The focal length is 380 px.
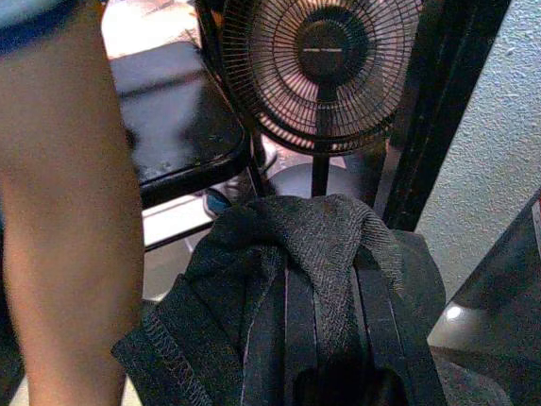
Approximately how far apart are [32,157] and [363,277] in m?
0.186

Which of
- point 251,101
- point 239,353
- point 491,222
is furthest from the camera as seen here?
point 251,101

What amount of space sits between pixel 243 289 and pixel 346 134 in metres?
0.554

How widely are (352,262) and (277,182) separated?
0.859m

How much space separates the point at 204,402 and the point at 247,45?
0.600m

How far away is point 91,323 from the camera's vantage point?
0.245 meters

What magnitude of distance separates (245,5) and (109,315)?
1.634ft

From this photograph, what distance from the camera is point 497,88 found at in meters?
0.305

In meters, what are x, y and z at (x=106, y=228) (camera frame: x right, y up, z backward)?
(-0.100, -0.016, -0.235)

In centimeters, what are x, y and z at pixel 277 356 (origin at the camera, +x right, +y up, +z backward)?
(0.1, -2.8, -6.9)

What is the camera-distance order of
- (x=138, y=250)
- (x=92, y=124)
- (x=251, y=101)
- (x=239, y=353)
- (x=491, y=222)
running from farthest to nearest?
(x=251, y=101)
(x=491, y=222)
(x=138, y=250)
(x=92, y=124)
(x=239, y=353)

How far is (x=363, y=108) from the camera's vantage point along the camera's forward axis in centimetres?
59.3

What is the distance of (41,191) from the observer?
20.7 centimetres

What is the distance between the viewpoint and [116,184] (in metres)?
0.233

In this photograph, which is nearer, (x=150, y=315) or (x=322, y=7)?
(x=150, y=315)

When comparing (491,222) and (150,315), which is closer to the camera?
(150,315)

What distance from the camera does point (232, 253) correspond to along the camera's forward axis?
110 mm

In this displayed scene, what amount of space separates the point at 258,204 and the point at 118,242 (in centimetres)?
16.3

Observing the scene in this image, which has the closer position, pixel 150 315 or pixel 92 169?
pixel 150 315

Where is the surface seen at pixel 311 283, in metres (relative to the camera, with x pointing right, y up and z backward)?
(0.009, -0.018, -0.084)

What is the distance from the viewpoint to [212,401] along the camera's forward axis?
8.8cm

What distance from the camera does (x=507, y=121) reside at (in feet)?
1.075

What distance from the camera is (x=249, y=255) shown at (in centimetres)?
10.4
